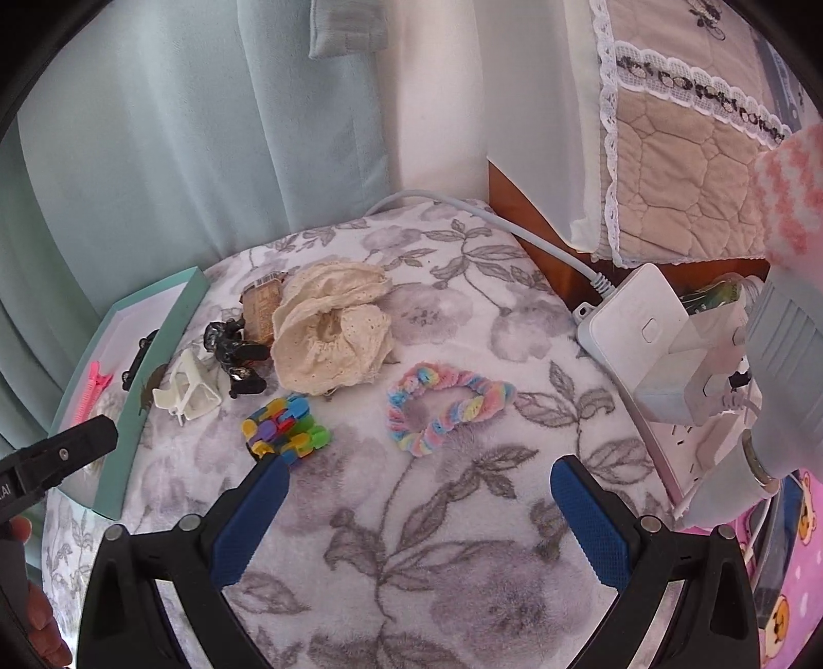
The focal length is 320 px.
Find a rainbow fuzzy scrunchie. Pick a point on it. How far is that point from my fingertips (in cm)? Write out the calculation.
Where the fingertips would meet: at (419, 448), depth ≈ 12.9 cm
Rainbow fuzzy scrunchie: at (424, 377), depth ≈ 17.3 cm
Forward = object depth − fingertip depth = 17.3 − 12.9 = 4.4 cm
Right of the fingertips ≈ 0.3 cm
Down from the fingertips ≈ -2.8 cm
Distance = √(forward² + right² + down²) = √(4.4² + 0.3² + (-2.8)²) = 5.2 cm
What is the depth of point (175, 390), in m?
0.193
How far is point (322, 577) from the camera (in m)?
0.127
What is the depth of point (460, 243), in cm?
27.8
